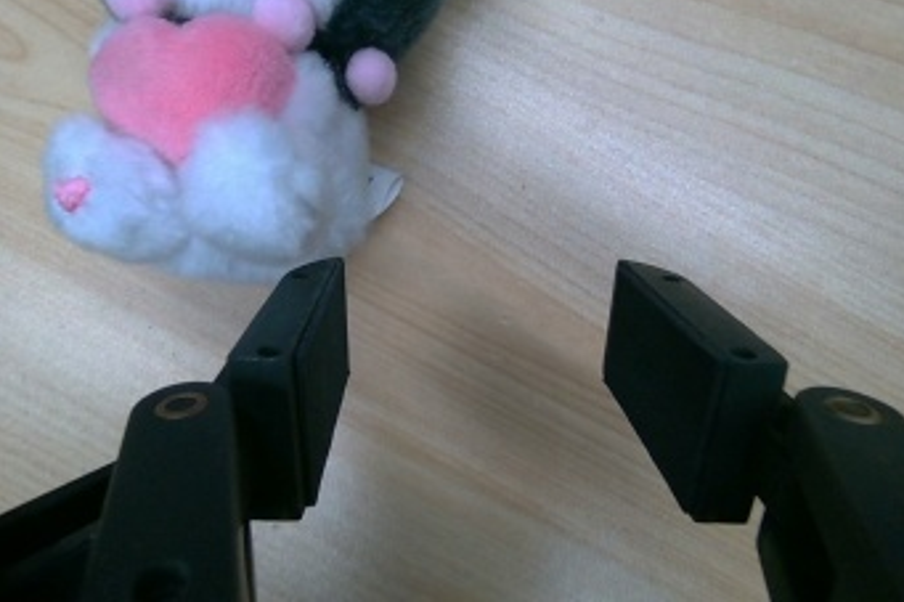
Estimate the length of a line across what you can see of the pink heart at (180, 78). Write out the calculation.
True size ≈ 2.8 cm
Edge pixels: (105, 116), (269, 34)
Size in the image = sqrt((269 - 105)^2 + (116 - 34)^2) = 183 px
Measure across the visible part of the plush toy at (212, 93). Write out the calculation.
True size ≈ 4.7 cm
Edge pixels: (92, 64), (367, 132)
Size in the image = sqrt((367 - 92)^2 + (132 - 64)^2) = 283 px
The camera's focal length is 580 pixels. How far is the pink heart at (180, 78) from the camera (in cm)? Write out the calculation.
Distance = focal length * true size / size in the image = 580 * 2.8 / 183 = 8.9 cm
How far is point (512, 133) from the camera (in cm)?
13.9
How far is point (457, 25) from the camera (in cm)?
14.1
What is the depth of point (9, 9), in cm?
14.2
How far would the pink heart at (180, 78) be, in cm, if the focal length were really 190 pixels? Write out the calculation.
Distance = focal length * true size / size in the image = 190 * 2.8 / 183 = 2.9 cm
